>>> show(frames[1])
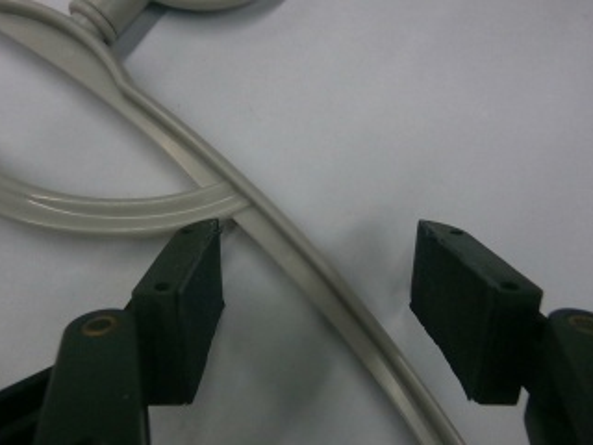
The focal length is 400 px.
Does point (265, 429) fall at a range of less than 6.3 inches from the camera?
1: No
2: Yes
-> 2
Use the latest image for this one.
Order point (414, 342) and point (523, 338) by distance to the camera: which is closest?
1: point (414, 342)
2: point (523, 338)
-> 2
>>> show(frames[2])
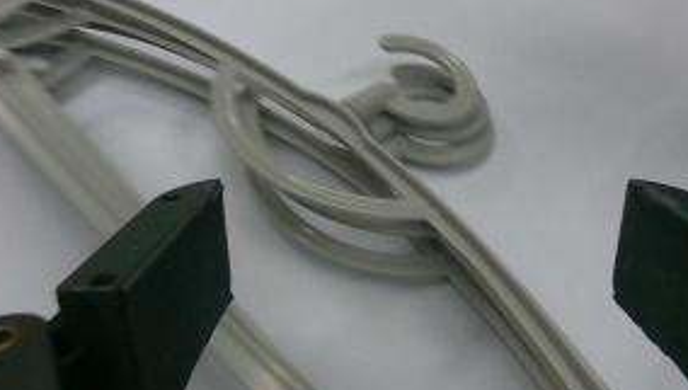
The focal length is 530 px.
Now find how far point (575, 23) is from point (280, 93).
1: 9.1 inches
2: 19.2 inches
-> 1
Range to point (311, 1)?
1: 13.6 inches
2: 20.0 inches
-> 1
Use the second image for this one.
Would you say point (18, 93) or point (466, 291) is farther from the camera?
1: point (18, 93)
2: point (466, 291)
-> 1
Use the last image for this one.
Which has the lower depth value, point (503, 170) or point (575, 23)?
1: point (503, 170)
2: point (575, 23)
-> 1
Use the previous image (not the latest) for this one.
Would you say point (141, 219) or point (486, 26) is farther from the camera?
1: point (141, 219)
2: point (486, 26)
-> 2
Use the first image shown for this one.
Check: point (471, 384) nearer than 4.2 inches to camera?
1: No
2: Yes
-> 2
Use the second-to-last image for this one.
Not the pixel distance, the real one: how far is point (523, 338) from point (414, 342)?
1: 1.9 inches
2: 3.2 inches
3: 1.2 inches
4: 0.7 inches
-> 1
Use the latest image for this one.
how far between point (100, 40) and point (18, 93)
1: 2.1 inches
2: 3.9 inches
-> 1
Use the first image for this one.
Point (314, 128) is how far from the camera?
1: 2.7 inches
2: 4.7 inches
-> 2
